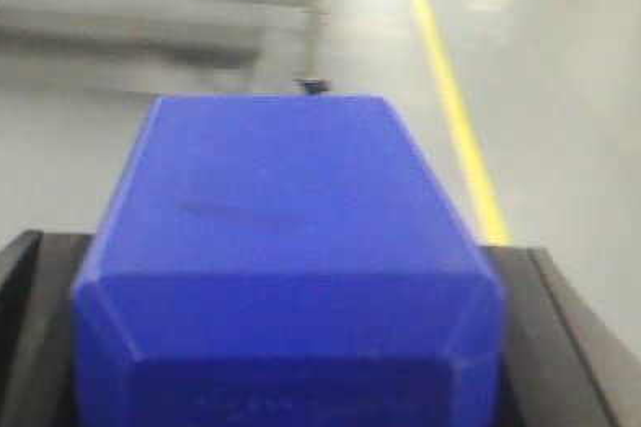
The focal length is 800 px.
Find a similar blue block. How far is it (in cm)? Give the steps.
Location: (287, 302)
Opposite edges: (75, 321), (501, 321)
Apparent size = 501 - 75 = 426 px
Actual size ≈ 4.2 cm
Depth = focal length × actual size / apparent size = 800 × 4.2 / 426 = 7.9 cm
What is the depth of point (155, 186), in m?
0.10
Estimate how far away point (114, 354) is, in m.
0.07
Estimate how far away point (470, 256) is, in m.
0.08
